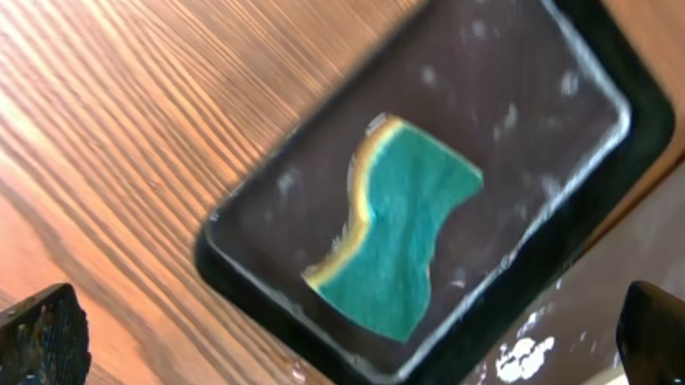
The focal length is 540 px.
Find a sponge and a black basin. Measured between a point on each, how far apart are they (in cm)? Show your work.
Sponge: pixel (394, 229), depth ≈ 33.3 cm
Black basin: pixel (600, 106), depth ≈ 36.0 cm
Difference across the image ≈ 16.1 cm
Depth difference = 36.0 - 33.3 = 2.7 cm
Distance = √(difference across the image² + depth difference²) = √(16.1² + 2.7²) = 16.3 cm
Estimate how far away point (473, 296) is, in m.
0.36
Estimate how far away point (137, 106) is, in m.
0.29
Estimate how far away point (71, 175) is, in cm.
28.1
